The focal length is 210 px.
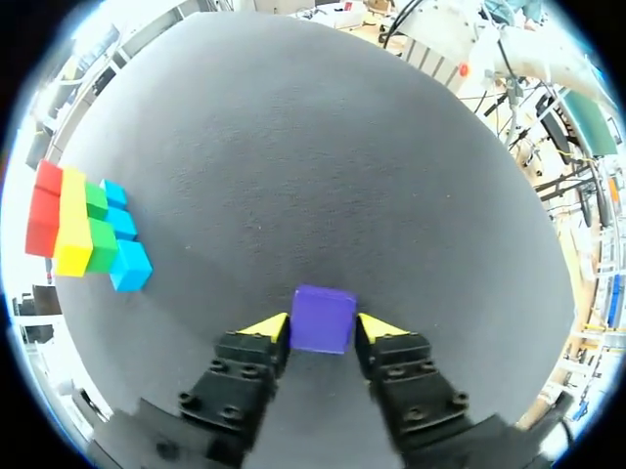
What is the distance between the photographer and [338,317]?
94mm

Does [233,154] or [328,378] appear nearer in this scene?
[328,378]

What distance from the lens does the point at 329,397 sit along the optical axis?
4.50 inches

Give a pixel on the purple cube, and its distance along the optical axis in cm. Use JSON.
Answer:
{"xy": [323, 317], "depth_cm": 9.4}

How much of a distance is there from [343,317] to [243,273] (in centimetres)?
7.2

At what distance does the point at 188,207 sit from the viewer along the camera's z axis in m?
0.132

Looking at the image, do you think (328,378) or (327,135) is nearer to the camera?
(328,378)

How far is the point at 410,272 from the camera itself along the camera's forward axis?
126 millimetres

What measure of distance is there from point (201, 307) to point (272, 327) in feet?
0.228

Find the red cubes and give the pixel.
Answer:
(43, 206)

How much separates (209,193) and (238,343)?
0.354 feet

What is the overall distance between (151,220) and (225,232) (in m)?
0.082

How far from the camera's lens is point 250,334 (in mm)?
84

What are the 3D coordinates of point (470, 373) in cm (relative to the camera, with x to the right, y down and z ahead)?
(12.9, 11.7, 11.4)

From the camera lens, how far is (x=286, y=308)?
0.124 m

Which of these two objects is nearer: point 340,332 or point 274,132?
point 340,332

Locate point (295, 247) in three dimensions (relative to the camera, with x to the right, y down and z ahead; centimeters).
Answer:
(-1.7, 0.5, 12.8)

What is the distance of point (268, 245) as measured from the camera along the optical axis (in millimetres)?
129

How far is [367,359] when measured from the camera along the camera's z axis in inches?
3.22
